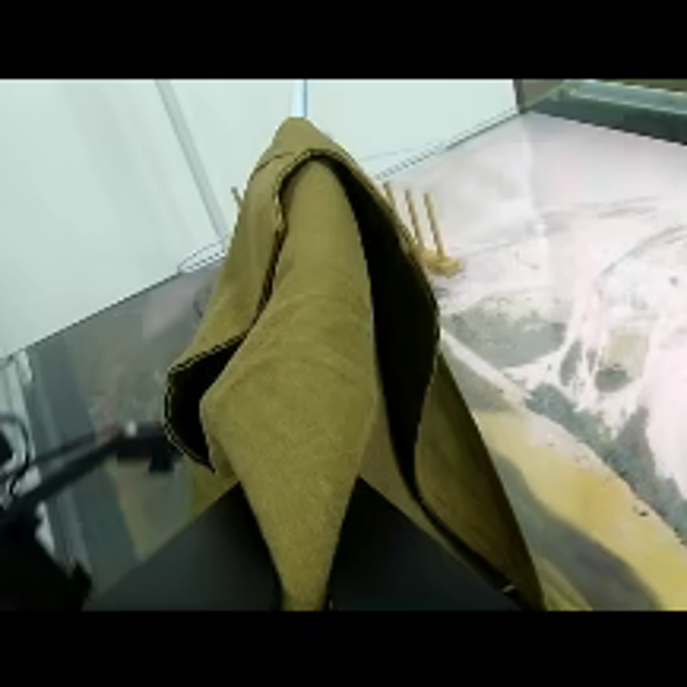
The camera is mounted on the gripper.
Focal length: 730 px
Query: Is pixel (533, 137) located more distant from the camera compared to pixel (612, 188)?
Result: yes
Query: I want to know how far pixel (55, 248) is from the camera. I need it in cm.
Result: 103.6
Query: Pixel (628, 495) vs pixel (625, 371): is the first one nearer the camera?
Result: yes
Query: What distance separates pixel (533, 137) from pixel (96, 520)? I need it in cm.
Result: 95.2
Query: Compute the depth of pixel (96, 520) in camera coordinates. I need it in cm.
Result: 69.2
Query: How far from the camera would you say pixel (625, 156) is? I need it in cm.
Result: 109.6
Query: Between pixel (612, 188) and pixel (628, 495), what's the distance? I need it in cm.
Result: 57.8
